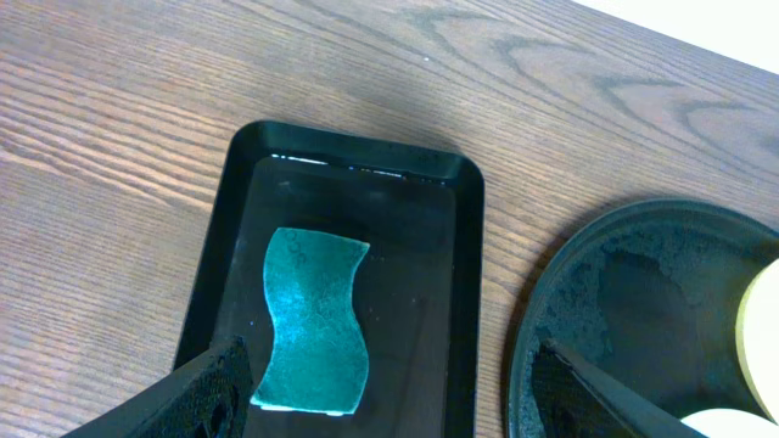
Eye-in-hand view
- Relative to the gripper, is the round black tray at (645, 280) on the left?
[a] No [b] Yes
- a
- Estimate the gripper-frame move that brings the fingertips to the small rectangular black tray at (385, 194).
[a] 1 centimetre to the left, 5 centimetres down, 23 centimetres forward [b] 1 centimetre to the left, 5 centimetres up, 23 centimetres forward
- a
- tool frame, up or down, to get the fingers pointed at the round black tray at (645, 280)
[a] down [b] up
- a
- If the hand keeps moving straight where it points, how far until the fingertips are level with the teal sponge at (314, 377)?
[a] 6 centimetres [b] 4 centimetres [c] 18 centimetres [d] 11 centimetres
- d
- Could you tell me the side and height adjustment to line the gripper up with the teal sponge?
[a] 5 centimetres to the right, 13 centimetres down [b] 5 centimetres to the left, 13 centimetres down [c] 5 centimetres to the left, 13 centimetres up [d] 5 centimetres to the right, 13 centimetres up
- b
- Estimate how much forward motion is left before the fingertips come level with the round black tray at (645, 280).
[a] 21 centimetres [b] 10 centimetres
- a
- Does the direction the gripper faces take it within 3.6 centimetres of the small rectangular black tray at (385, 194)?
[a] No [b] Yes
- a
